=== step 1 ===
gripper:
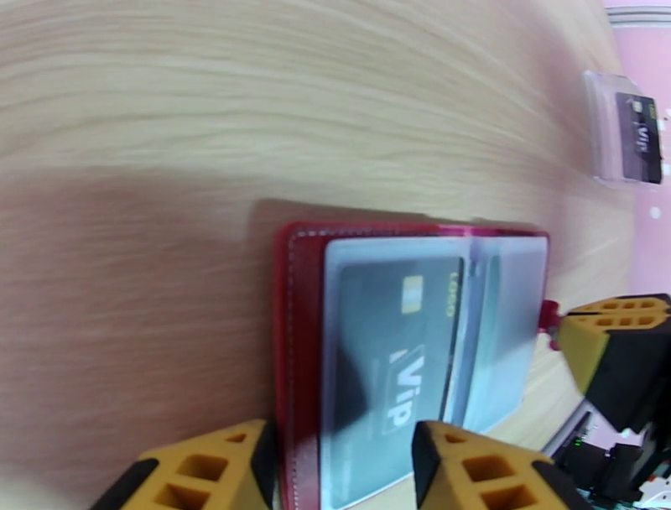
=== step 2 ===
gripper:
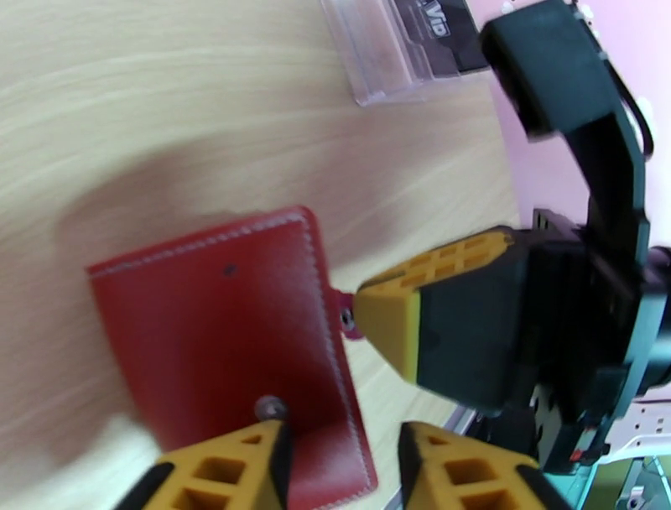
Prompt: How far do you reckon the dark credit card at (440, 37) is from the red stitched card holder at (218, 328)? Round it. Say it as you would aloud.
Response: Nine inches

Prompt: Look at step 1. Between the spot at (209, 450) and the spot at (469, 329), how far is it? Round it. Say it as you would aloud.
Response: Four inches

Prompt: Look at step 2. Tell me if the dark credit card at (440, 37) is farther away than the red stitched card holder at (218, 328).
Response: Yes

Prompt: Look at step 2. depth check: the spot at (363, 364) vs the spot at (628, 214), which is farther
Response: The spot at (363, 364)

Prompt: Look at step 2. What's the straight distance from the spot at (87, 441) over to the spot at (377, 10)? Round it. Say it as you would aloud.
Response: Twelve inches

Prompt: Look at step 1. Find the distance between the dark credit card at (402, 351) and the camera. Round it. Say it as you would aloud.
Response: Four inches

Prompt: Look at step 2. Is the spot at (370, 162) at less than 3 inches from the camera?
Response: No

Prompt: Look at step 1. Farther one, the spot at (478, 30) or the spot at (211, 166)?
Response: The spot at (478, 30)

